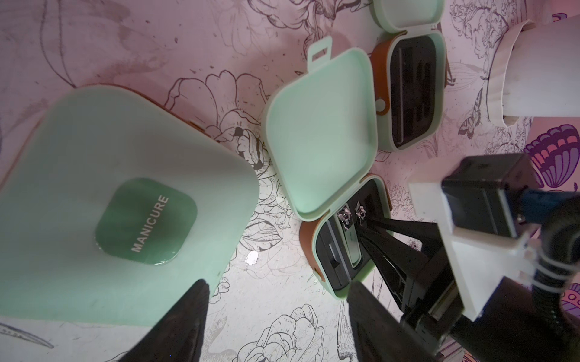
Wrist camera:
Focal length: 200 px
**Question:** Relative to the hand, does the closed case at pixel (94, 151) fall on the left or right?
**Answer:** left

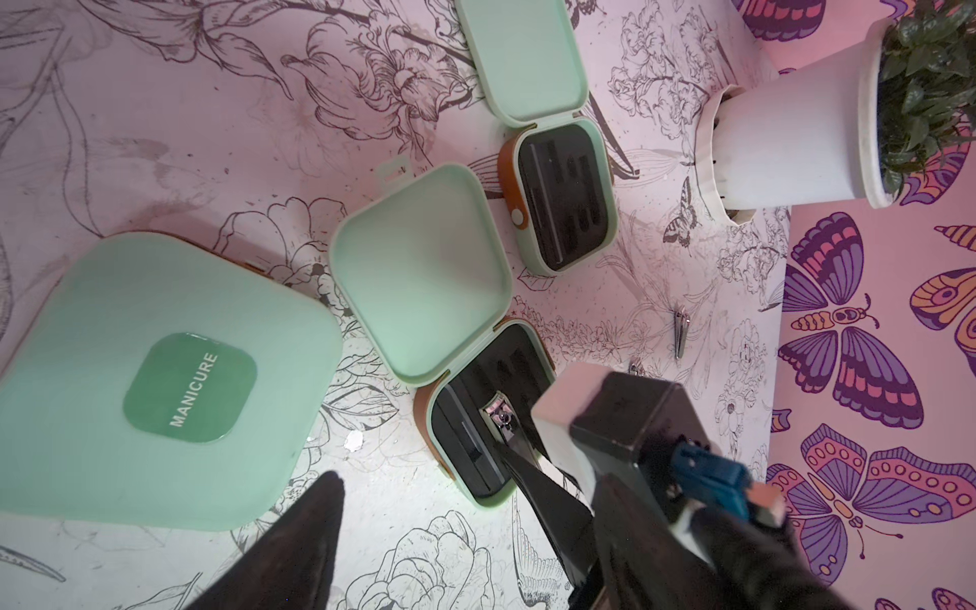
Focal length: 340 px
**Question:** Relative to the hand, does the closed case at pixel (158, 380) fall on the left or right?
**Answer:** left

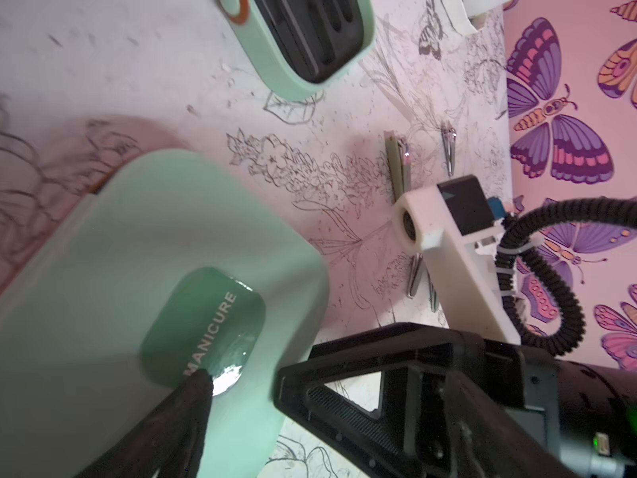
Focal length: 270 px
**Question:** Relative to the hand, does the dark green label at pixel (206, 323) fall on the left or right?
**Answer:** left

